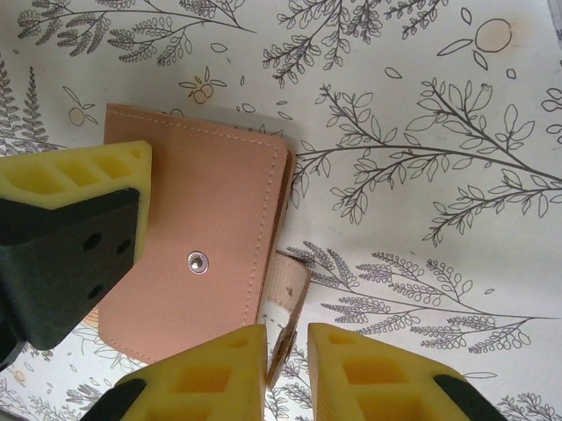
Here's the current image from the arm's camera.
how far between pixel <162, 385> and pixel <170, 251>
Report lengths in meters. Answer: Around 0.077 meters.
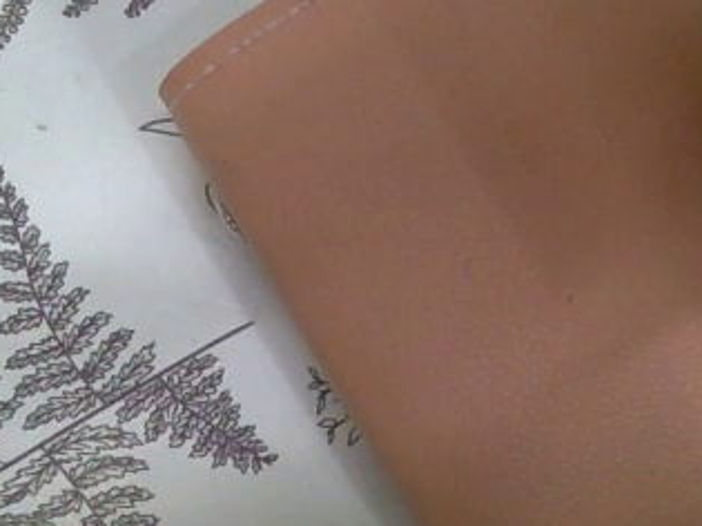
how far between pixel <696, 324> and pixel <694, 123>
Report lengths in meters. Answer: Around 0.022 meters.
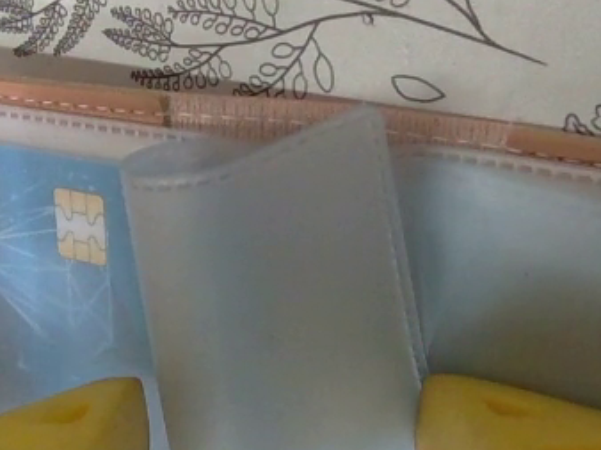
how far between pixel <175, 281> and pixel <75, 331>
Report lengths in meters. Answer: Around 0.038 meters.
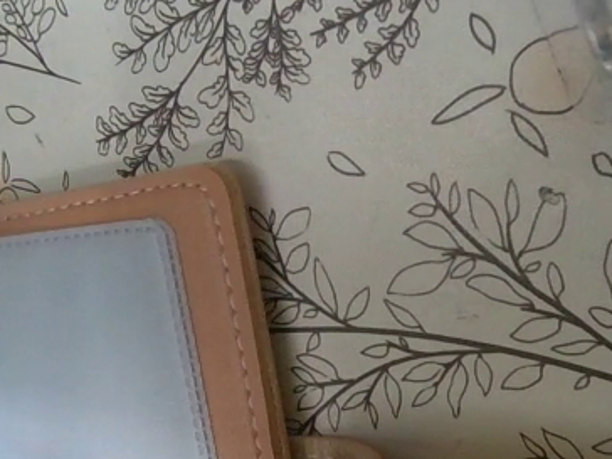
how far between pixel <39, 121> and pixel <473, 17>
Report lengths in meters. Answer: Around 0.074 meters.
